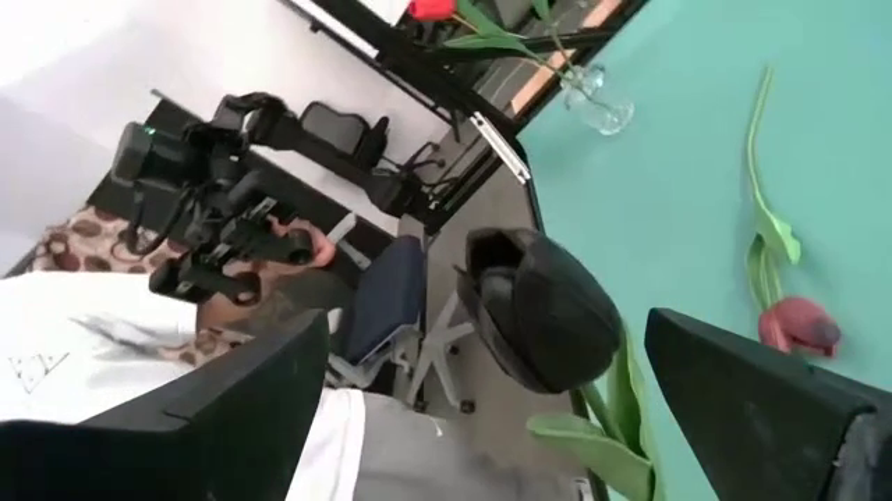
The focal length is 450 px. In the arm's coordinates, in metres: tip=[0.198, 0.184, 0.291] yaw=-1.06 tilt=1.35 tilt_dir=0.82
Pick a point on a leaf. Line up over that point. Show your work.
Leaf: at (567, 432)
Spot straight below the gripper: (627, 390)
Error right in the picture: about -0.008 m
Error up in the picture: about -0.015 m
Picture right, in the arm's axes = (cos(yaw), sin(yaw)) = (cos(-1.06), sin(-1.06)) = (0.489, -0.872)
Picture up, in the arm's axes = (-sin(yaw), cos(yaw)) = (0.872, 0.489)
Move = error right * picture right + error up * picture up = -0.008 * (0.489, -0.872) + (-0.015) * (0.872, 0.489) = (-0.017, 0.000) m
New position = tip + move = (0.198, 0.184) + (-0.017, 0.000) = (0.181, 0.184) m
Length of the move = sqrt((-0.017)^2 + 0.000^2) = 0.017 m
Lined up before the move (within 0.02 m)? 0.017 < 0.02, so yes
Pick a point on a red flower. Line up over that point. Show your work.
Red flower: at (797, 324)
Spot straight below the gripper: (627, 390)
Error right in the picture: about 0.006 m
Error up in the picture: about 0.126 m
Picture right, in the arm's axes = (cos(yaw), sin(yaw)) = (cos(-1.06), sin(-1.06)) = (0.489, -0.872)
Picture up, in the arm's axes = (-sin(yaw), cos(yaw)) = (0.872, 0.489)
Move = error right * picture right + error up * picture up = 0.006 * (0.489, -0.872) + 0.126 * (0.872, 0.489) = (0.113, 0.056) m
New position = tip + move = (0.198, 0.184) + (0.113, 0.056) = (0.311, 0.240) m
Length of the move = sqrt(0.113^2 + 0.056^2) = 0.126 m
Lined up before the move (within 0.02 m)? 0.126 >= 0.02, so no
